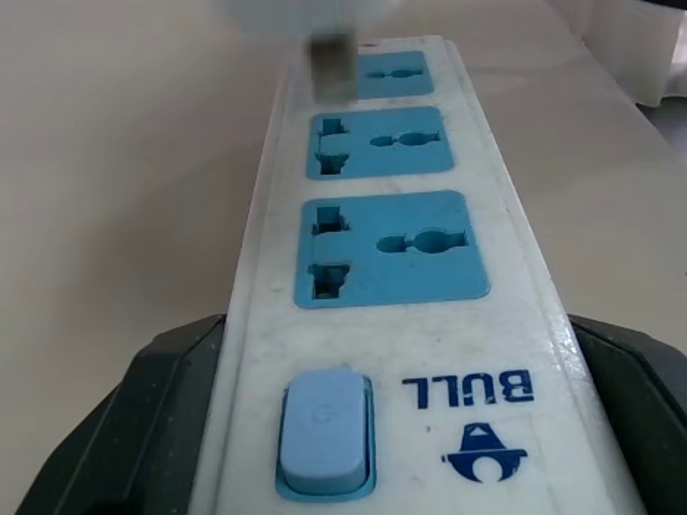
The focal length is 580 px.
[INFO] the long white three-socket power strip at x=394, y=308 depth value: 9.3 cm
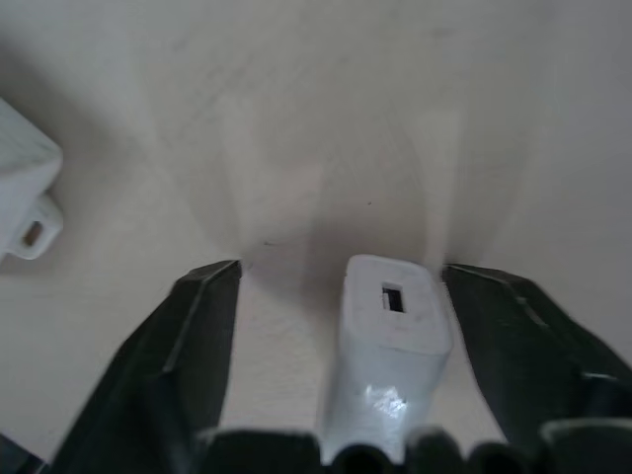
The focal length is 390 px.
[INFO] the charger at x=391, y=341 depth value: 8.1 cm
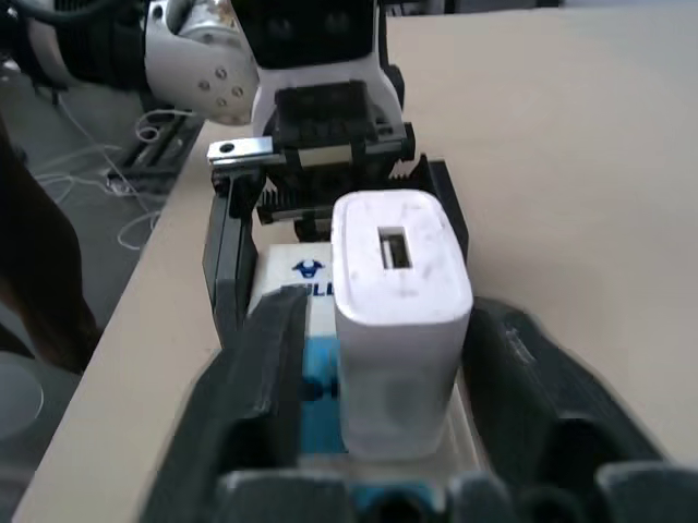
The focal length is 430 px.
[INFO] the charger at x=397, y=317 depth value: 7.3 cm
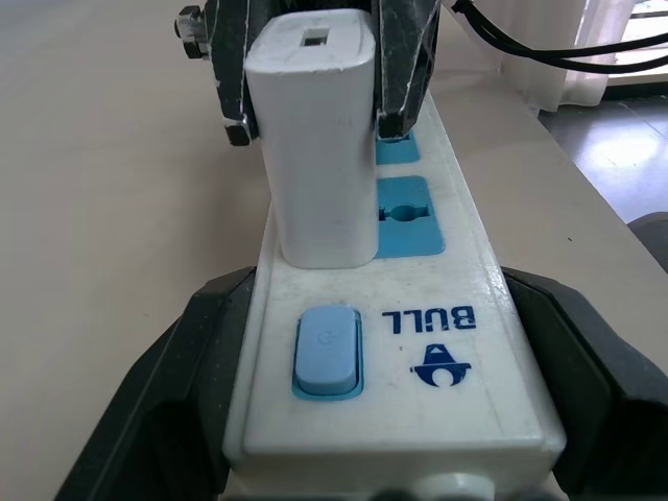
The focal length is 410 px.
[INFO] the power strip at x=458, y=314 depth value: 8.4 cm
